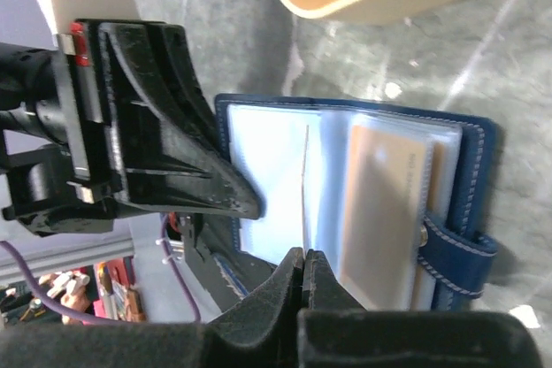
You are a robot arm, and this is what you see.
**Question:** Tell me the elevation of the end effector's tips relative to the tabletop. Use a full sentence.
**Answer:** The fingertips are 54 millimetres off the tabletop.

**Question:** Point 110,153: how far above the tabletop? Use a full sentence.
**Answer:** Point 110,153 is 97 millimetres above the tabletop.

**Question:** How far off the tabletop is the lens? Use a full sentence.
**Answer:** The lens's height over the tabletop is 134 millimetres.

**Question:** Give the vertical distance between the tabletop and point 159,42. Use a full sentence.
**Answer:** Relative to the tabletop, the height of point 159,42 is 65 millimetres.

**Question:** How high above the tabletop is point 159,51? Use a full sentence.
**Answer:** Point 159,51 is 65 millimetres above the tabletop.

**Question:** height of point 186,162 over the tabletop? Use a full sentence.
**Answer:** Measured up from the tabletop, point 186,162 is at 60 millimetres.

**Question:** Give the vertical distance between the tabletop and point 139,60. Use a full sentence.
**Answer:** Point 139,60 is 80 millimetres above the tabletop.

